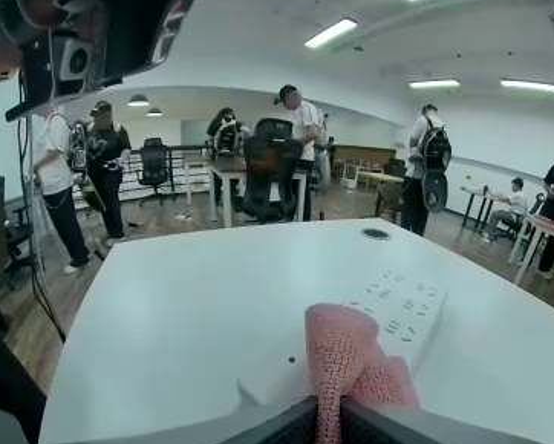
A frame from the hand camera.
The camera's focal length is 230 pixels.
At what distance from the camera does the cloth located at 343,365 appear (m)? Around 0.10 metres.
Range to the point at 496,170 (m)? That's 3.59 metres.
Say which is more distant from the camera: the point at 481,147 or the point at 476,372. The point at 481,147 is the more distant one.
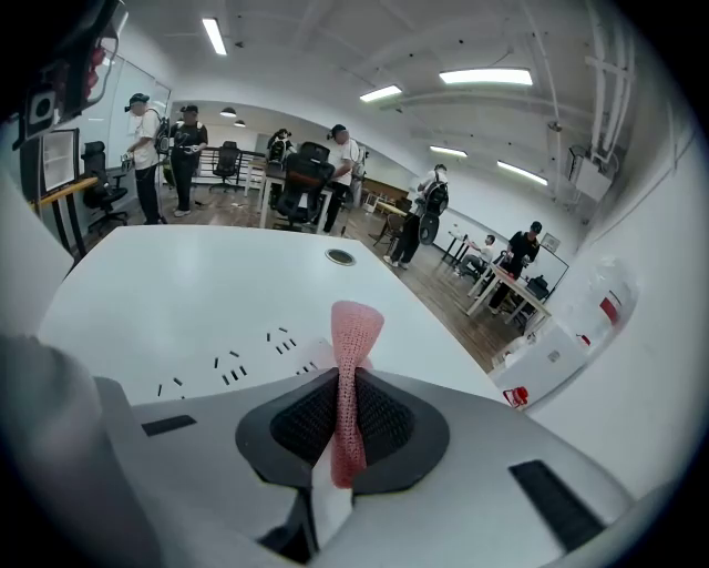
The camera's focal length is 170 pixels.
At what distance from the camera does the cloth located at 355,338 appear (m)? Around 0.12 metres.
Range to the point at 444,336 (m)? That's 0.25 metres.
Say which is more distant from the camera: the point at 256,173 or the point at 341,260. The point at 256,173 is the more distant one.
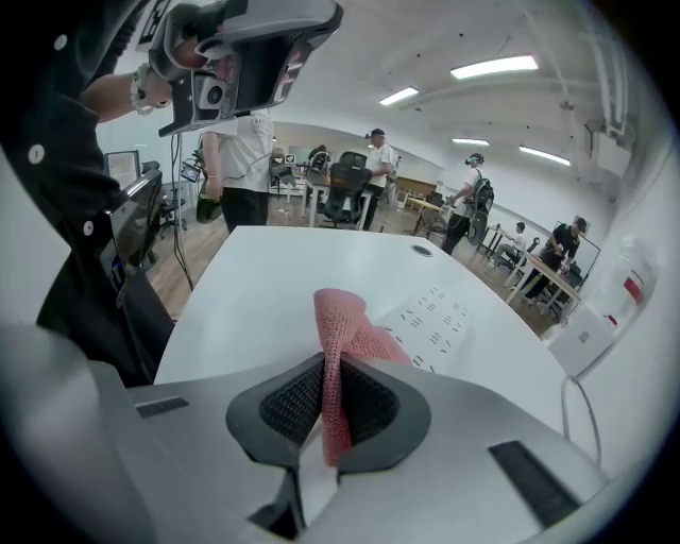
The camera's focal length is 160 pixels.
At what distance from the camera does the cloth located at 341,334 appear (m)? Around 0.11 metres.
Range to the power strip located at 438,316 (m)? That's 0.18 metres.
Say which is more distant from the camera: the point at 342,334 or the point at 236,289. The point at 236,289 is the more distant one.
